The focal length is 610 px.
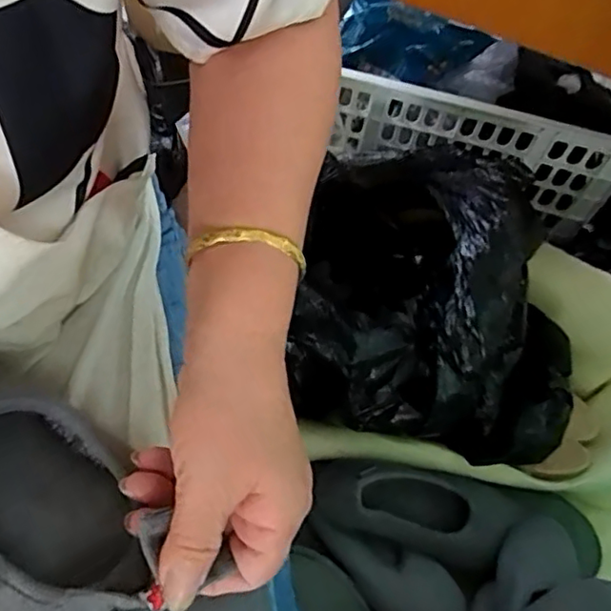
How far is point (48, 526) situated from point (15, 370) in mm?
101

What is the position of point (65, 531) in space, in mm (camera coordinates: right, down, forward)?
(-122, 113, 305)

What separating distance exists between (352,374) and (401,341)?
6.0 centimetres

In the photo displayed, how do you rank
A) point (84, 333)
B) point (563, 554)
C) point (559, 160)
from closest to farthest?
point (84, 333), point (563, 554), point (559, 160)

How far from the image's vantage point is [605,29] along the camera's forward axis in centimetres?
52.4

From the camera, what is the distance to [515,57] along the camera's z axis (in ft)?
2.976

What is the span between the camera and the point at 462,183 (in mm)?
680

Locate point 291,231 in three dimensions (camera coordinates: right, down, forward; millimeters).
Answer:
(-8, -37, 297)

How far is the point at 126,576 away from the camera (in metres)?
0.281

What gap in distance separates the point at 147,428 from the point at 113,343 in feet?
0.191

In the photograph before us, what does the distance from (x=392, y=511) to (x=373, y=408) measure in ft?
0.387

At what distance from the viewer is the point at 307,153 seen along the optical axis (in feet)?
1.015

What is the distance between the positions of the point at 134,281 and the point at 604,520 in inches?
28.17

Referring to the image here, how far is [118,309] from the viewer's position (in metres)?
0.390

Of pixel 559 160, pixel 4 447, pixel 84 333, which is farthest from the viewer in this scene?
pixel 559 160

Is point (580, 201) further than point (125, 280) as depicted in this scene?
Yes

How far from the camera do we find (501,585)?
2.156ft

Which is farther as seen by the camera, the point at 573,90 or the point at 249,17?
the point at 573,90

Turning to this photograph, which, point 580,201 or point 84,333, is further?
point 580,201

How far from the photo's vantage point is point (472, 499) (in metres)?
0.702

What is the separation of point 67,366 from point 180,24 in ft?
0.681

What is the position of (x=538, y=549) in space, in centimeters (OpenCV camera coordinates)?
(24.6, 26.0, 68.1)

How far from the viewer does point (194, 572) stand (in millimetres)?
265
